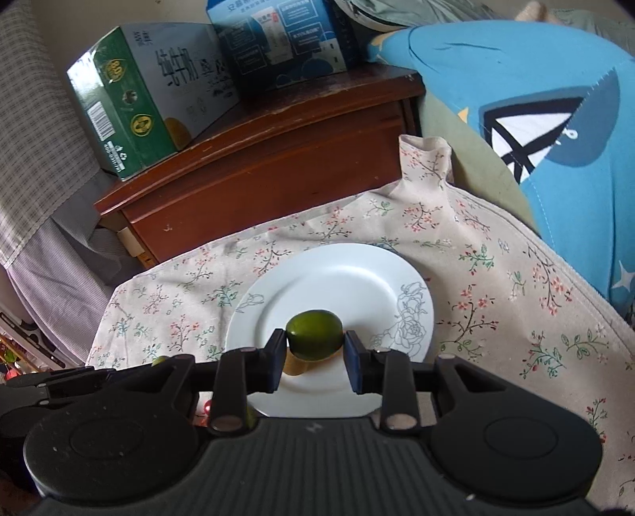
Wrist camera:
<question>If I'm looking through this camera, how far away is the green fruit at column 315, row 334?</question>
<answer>138 millimeters.</answer>
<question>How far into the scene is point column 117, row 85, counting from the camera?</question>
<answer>250 millimeters.</answer>
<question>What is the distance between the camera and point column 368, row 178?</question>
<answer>387 millimeters.</answer>
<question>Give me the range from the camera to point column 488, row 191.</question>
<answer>230 millimeters.</answer>
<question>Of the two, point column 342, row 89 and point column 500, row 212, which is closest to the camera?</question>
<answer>Point column 500, row 212.</answer>
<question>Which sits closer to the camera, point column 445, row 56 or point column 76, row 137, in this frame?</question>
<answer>Point column 445, row 56.</answer>
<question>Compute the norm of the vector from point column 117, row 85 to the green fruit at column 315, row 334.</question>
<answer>368 millimeters.</answer>
